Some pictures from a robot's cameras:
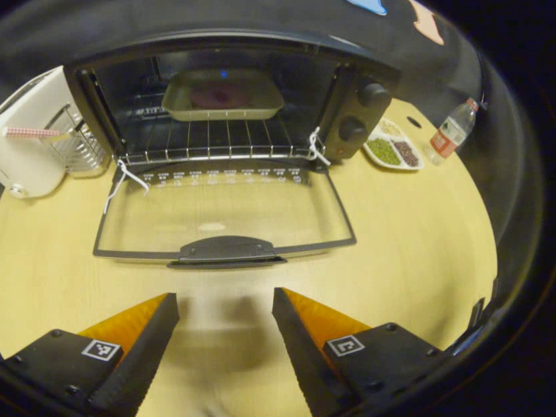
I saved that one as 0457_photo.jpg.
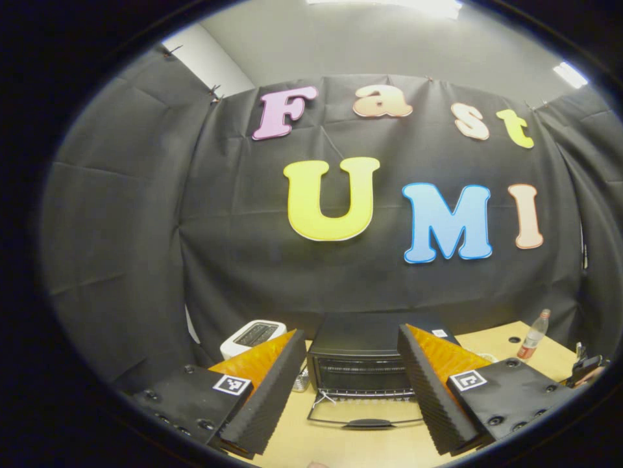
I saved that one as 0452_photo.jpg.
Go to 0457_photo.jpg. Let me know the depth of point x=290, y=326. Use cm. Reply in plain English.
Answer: Around 11.0 centimetres.
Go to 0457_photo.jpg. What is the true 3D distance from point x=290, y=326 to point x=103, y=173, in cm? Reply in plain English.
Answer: It comes to 33.5 centimetres.
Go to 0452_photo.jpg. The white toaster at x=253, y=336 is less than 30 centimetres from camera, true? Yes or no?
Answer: No
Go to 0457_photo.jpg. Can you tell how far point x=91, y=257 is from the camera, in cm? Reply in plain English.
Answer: About 17.8 centimetres.
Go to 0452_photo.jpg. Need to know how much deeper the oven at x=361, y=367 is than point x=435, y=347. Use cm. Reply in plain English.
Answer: About 35.9 centimetres.
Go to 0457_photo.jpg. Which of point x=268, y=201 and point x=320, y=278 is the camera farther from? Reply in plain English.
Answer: Looks like point x=268, y=201.
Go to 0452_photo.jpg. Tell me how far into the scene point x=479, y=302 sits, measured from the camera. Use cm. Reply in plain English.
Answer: It's about 55.4 centimetres away.
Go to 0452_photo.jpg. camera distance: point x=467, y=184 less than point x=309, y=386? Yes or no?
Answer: No
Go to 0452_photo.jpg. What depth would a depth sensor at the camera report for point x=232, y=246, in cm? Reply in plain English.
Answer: It's 78.5 centimetres away.
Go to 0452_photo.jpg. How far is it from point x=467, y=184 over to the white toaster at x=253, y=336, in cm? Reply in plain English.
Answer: It's about 92.6 centimetres.
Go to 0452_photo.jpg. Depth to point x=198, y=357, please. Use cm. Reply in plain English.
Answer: Its depth is about 74.9 centimetres.
